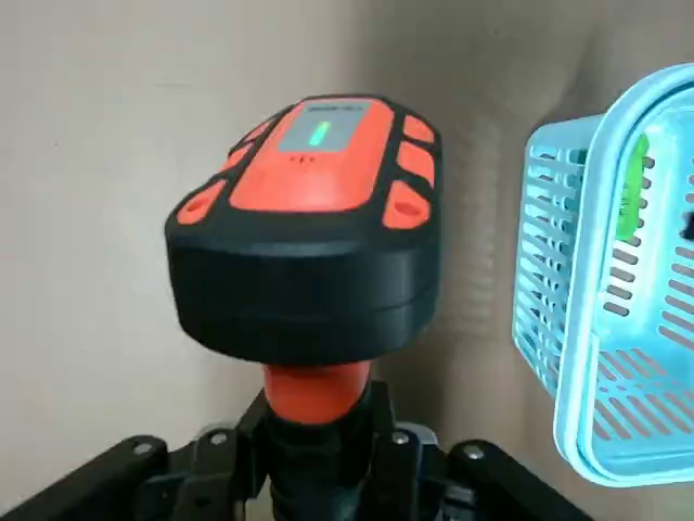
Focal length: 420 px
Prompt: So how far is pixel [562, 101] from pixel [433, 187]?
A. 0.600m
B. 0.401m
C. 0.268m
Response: B. 0.401m

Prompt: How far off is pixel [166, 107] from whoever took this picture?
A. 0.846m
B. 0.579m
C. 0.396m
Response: C. 0.396m

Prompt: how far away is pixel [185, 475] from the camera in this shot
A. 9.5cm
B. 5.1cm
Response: A. 9.5cm

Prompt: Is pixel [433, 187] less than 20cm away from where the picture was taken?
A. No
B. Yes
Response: B. Yes

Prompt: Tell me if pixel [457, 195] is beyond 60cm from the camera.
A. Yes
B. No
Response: B. No

